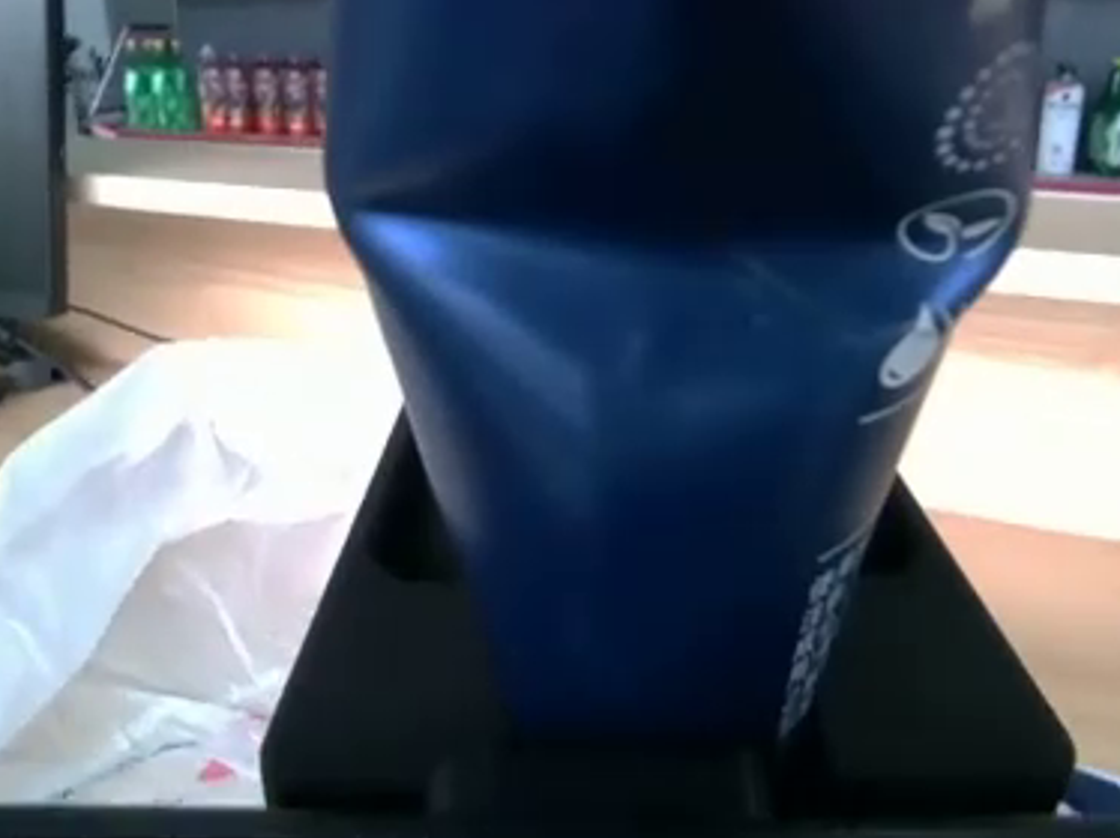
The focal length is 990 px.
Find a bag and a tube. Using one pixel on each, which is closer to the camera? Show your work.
Bag: at (154, 564), depth ≈ 44.3 cm
Tube: at (693, 231), depth ≈ 4.9 cm
Comparison: 4.9 < 44.3
Closer to the camera: tube
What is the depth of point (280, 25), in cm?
217.8
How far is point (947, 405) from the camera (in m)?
0.517
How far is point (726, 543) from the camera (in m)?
0.057
